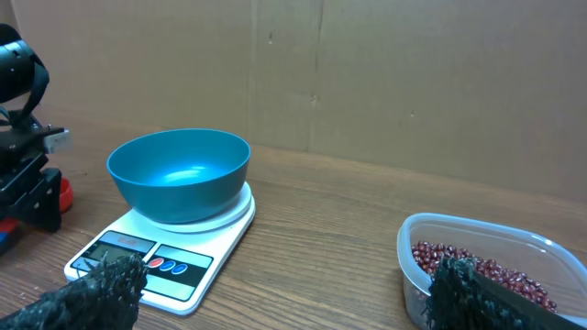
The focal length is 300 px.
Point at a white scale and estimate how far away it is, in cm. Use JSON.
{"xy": [184, 250], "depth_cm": 33.0}
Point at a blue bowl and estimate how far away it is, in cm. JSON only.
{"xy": [178, 169], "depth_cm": 44.5}
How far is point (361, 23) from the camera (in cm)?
53.5
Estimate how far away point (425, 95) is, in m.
0.547
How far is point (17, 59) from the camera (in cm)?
29.3
